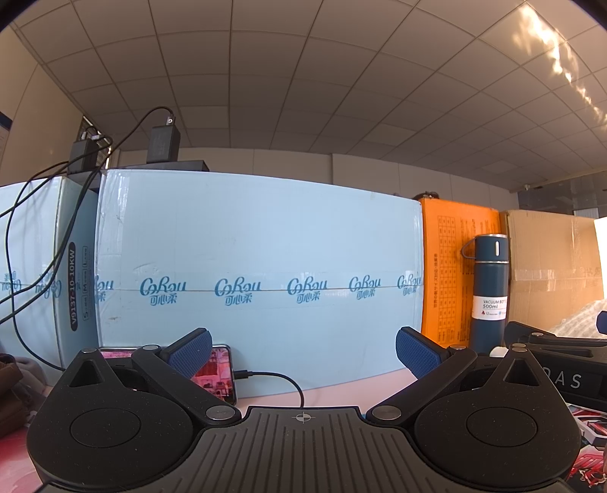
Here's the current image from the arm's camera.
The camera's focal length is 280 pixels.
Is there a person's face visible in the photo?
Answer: No, there is no person's face in view.
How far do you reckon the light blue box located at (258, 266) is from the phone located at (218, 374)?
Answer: ~13.4 cm
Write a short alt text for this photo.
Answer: A black gripper with blue-padded fingers faces a row of cardboard boxes, a dark blue bottle and a plugged-in phone.
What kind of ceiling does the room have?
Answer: A ceiling of square panels
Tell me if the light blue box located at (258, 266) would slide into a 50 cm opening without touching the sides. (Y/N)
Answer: Y.
